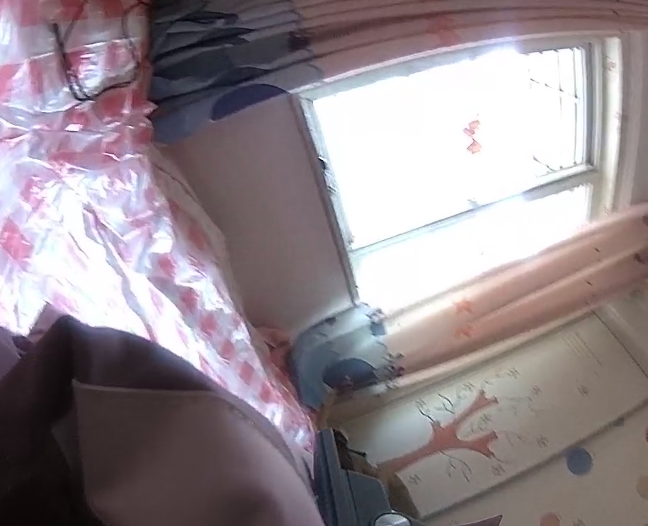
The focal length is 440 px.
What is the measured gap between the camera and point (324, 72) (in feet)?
3.432

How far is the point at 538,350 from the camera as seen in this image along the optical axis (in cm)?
219.6

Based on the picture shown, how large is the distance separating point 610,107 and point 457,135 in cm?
80.9

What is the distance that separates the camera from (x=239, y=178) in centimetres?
127.2

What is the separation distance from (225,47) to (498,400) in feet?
6.463

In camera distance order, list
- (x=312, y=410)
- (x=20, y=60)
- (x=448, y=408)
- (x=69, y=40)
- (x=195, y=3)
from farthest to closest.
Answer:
(x=448, y=408) → (x=312, y=410) → (x=195, y=3) → (x=69, y=40) → (x=20, y=60)

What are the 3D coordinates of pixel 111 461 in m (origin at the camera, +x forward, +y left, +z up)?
(0.063, 0.037, -0.033)

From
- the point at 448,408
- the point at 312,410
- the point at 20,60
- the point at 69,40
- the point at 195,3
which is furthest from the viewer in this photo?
the point at 448,408

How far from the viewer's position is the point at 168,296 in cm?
85.8

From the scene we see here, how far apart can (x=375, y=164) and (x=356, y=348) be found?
2.335 ft

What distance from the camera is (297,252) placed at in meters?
1.508

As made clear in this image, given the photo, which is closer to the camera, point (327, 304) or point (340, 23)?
point (340, 23)

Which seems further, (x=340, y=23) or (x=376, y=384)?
(x=376, y=384)

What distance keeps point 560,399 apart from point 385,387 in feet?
3.125

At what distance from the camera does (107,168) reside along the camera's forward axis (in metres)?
0.683

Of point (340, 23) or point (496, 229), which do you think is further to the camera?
point (496, 229)

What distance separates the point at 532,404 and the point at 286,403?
53.71 inches

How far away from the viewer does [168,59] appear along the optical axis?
95.1 cm

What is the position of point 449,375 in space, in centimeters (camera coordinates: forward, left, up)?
(220.2, -67.5, -57.8)

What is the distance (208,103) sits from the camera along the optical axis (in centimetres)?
101.9

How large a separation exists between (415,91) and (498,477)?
1.673 metres

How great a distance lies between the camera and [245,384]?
1.140 m

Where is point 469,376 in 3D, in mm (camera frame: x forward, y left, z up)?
(2174, -784, -579)
